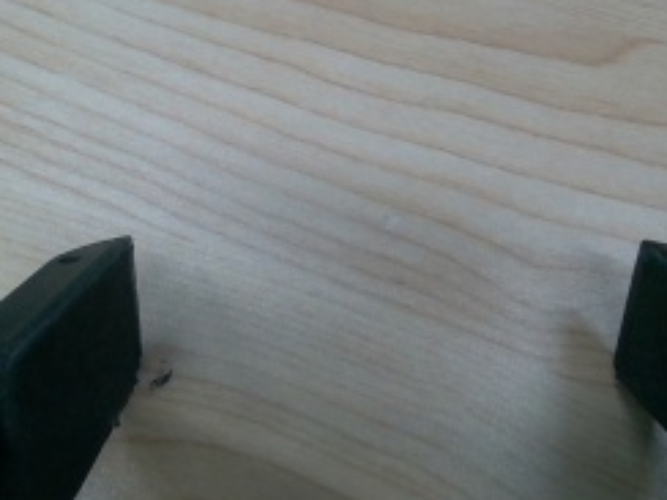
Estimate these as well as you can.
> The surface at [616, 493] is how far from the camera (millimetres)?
I'd estimate 93mm.
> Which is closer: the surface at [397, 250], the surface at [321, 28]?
That's the surface at [397, 250].
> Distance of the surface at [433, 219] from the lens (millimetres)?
About 115mm from the camera.
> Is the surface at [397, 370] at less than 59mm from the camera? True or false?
False
